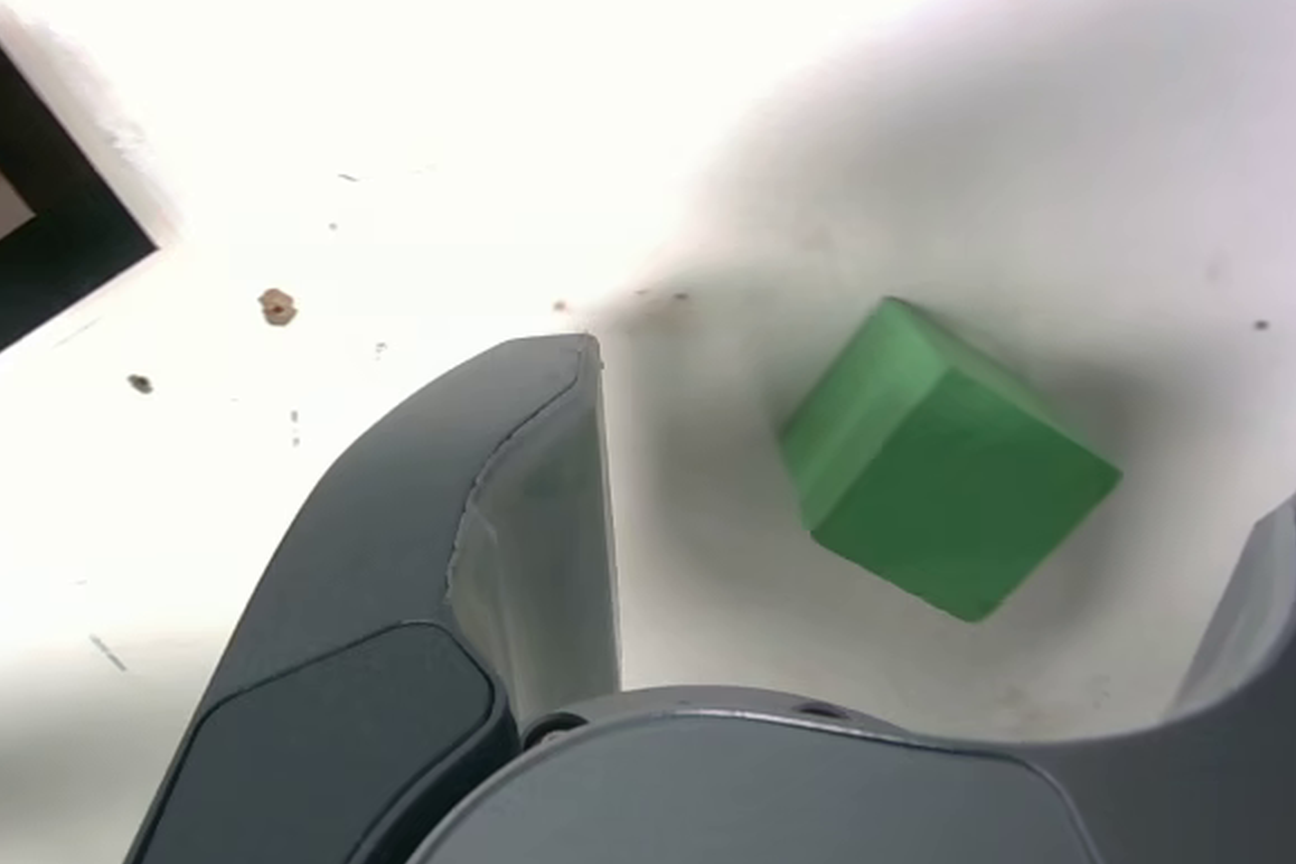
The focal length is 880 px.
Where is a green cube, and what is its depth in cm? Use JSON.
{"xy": [945, 464], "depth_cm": 14.8}
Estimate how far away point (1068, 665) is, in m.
0.21
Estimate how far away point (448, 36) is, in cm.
16.0
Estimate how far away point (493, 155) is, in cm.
16.9
